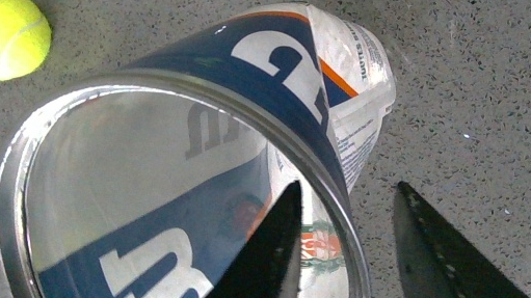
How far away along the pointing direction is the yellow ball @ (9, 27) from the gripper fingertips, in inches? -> 8.1 inches
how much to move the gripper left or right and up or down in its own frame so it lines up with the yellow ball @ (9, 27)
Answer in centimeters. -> 21.7 centimeters to the left; 2.5 centimeters down
